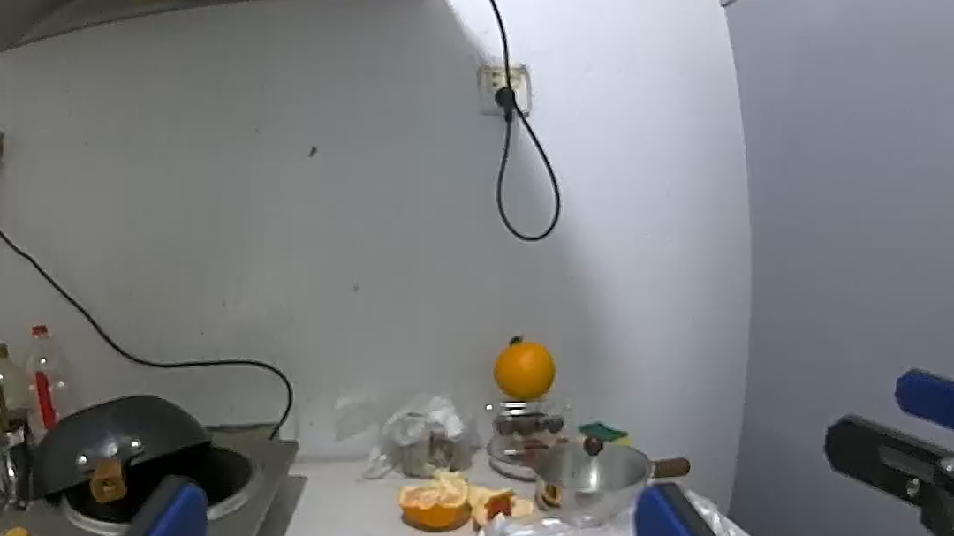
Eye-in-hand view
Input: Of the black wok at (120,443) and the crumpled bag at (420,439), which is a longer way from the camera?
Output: The crumpled bag.
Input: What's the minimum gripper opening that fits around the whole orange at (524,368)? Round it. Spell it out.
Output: Nine centimetres.
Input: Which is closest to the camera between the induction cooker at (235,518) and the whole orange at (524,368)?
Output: The induction cooker.
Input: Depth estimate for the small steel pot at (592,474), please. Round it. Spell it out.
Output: Seventy centimetres.
